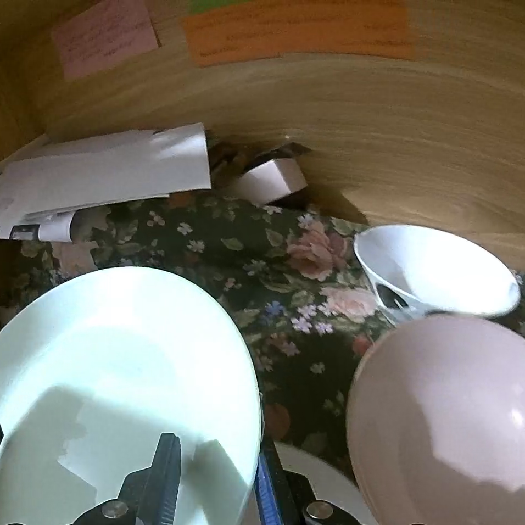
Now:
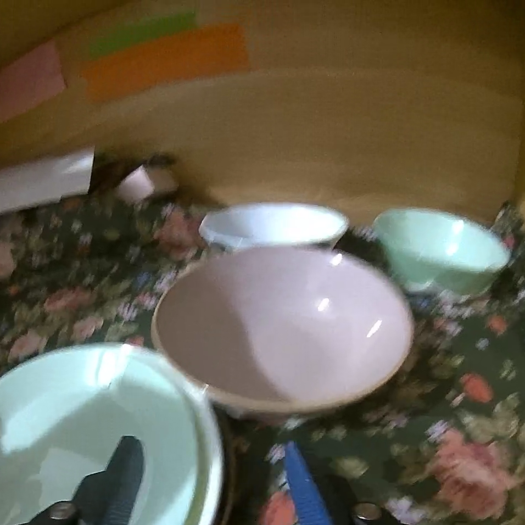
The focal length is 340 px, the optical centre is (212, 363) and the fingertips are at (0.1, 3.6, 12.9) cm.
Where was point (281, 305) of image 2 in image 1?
[458, 389]
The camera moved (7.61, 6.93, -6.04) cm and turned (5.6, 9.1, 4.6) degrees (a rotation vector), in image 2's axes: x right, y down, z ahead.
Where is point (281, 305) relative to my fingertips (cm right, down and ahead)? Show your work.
Same point in image 1: (458, 389)
Lens distortion: too large to triangulate
Depth ~ 25.6 cm
Right of the camera ~ 5.3 cm
Down from the camera ~ -4.5 cm
From the fingertips = (right, down, depth) - fingertips = (5.3, -4.5, 25.6) - (0.1, 3.6, 12.9) = (5.2, -8.1, 12.7) cm
Between the fingers? no
